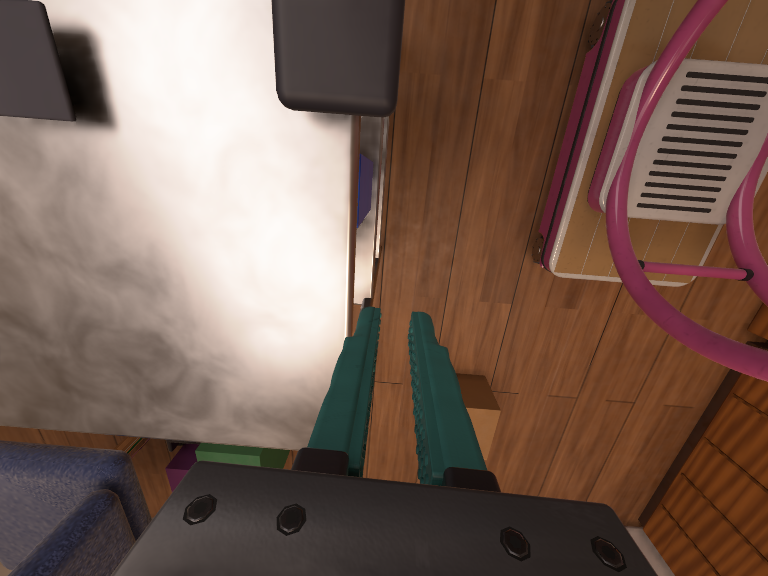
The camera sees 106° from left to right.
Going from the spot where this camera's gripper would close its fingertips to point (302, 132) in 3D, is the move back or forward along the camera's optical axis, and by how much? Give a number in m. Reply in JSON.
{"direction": "forward", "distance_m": 0.031}

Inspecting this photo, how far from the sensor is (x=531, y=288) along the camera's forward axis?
120.2 cm

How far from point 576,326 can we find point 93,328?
1.488 metres

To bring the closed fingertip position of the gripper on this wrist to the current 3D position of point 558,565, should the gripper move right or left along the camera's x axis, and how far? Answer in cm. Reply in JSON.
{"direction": "right", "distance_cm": 2.1}

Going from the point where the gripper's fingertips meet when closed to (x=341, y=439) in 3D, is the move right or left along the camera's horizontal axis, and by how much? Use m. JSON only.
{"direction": "left", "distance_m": 0.017}

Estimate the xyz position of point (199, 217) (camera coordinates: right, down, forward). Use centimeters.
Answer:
(-14.1, -5.4, 22.2)

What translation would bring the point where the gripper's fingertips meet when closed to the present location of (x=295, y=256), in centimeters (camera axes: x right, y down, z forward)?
(-7.7, -4.5, 6.3)

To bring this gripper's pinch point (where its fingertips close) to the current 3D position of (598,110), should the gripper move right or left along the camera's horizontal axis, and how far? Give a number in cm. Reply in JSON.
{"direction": "right", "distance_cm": 59.1}

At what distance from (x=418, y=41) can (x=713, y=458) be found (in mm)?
2138

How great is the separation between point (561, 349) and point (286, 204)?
143.2cm

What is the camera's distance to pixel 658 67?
68.3cm

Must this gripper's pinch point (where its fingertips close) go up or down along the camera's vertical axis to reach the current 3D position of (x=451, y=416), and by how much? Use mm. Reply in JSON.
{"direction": "down", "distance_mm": 19}

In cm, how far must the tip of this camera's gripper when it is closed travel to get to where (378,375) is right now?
128.3

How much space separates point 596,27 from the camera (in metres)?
0.856

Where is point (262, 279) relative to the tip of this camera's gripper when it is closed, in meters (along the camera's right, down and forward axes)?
(-0.106, -0.027, 0.071)

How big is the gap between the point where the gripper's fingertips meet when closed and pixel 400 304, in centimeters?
108.4

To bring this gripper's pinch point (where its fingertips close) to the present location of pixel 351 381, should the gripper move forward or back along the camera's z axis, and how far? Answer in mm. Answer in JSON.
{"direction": "back", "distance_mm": 68}

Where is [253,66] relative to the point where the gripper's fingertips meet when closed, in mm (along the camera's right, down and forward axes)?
(-90, -162, 19)

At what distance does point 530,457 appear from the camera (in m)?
1.546

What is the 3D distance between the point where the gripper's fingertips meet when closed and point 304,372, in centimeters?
14.4
